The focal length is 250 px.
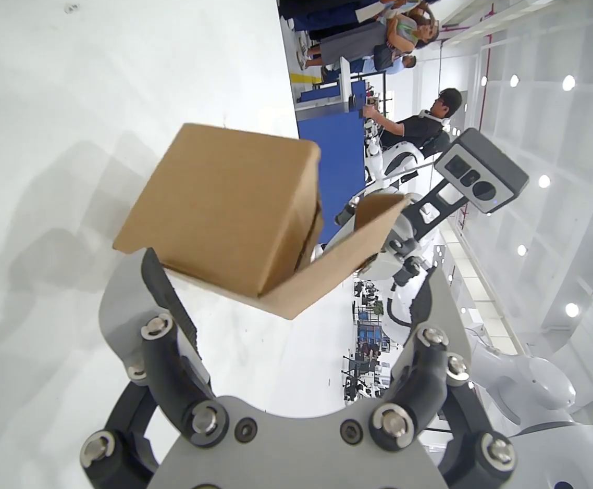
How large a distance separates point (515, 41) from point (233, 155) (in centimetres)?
809.6

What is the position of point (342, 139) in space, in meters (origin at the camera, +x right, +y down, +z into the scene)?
(0.189, -0.433, 1.046)

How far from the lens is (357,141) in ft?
3.38

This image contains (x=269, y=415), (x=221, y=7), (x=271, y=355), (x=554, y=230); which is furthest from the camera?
(x=554, y=230)

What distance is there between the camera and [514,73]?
17.103 feet

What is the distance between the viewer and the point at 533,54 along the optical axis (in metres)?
4.73

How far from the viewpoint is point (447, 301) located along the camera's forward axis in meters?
0.09

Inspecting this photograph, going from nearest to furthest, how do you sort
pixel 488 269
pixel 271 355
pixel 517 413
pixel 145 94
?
pixel 145 94, pixel 271 355, pixel 517 413, pixel 488 269

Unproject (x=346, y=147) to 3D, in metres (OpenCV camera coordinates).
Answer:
(0.210, -0.403, 1.053)

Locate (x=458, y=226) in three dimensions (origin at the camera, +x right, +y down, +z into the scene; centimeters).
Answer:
(464.7, -52.7, 704.8)

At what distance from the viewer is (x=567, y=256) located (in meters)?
4.69

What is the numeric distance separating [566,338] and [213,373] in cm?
780.6

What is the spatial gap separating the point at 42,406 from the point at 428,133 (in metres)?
2.69

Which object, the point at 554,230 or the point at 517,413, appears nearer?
the point at 517,413

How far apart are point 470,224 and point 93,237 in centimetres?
814.1

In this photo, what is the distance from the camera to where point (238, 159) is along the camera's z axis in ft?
0.47

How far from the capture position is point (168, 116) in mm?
200

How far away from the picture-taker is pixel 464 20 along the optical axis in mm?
5860

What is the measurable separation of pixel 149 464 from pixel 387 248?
208 millimetres

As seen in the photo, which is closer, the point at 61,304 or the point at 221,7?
the point at 61,304

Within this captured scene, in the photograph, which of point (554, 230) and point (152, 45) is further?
point (554, 230)

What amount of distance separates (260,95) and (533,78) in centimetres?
740.9

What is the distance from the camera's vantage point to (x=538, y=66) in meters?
4.67
